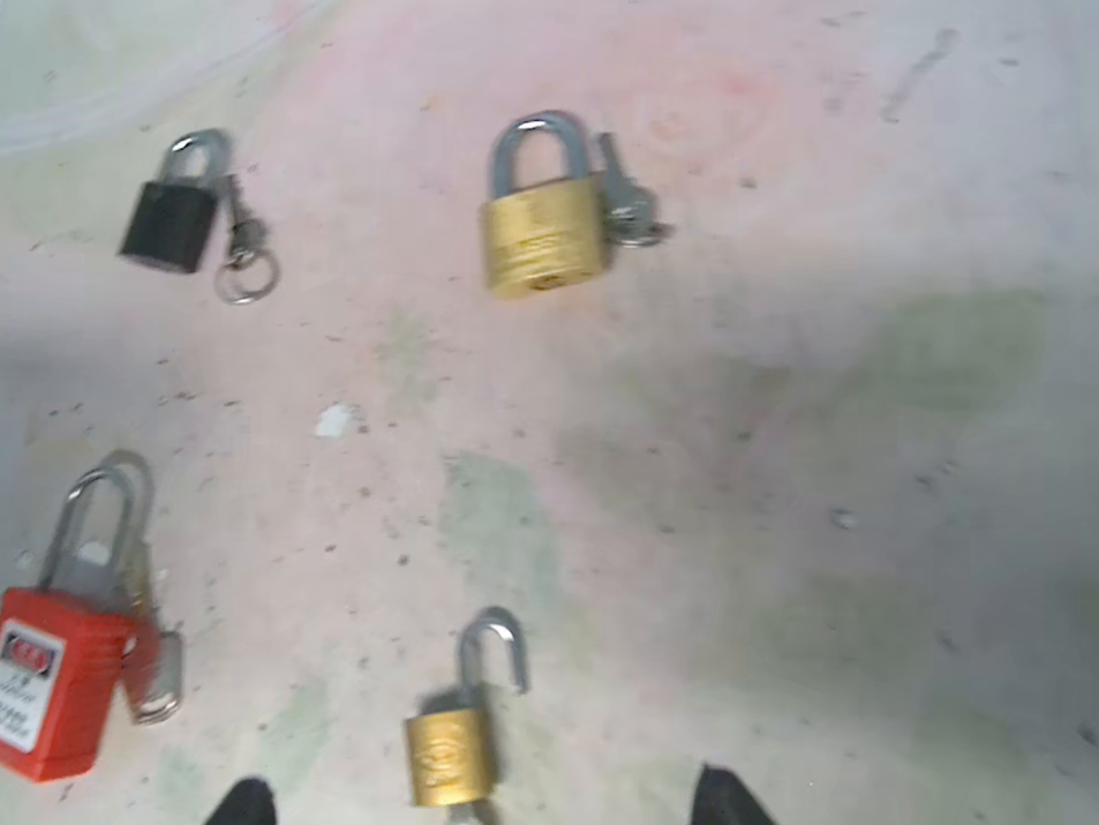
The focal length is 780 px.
If every pixel's y were replaced by height minus y, which side would the black padlock at 172,218 land on, right or left?
Answer: left
Asked which side of the brass padlock at 541,224 the black padlock at 172,218 is on, which answer would be the truth, left or right?
Answer: left
I want a half-size crop that excludes the red padlock at 73,637. Which half do I discard, right or left?
Answer: left
If the brass padlock at 541,224 were mistakenly moved to exactly where the red padlock at 73,637 is, would it shift to the right or left?
Answer: left
